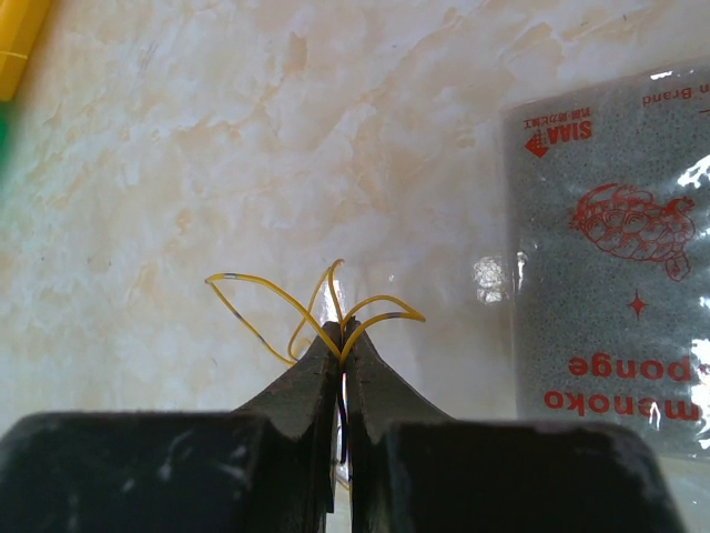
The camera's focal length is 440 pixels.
Tell me the distance between the camera and the spot at pixel 105,254. Answer in inches.
About 11.4 inches.
Using depth, how far is the spot at pixel 529,308 from the spot at pixel 323,90? Answer in inches.
About 5.5 inches.
Which has the larger distance to the camera, the spot at pixel 677,376 or the spot at pixel 323,90?
The spot at pixel 323,90.
the spot at pixel 529,308 vs the spot at pixel 425,91, which is further away
The spot at pixel 425,91.
depth from camera for the spot at pixel 291,328
Answer in inches.
About 8.6 inches.
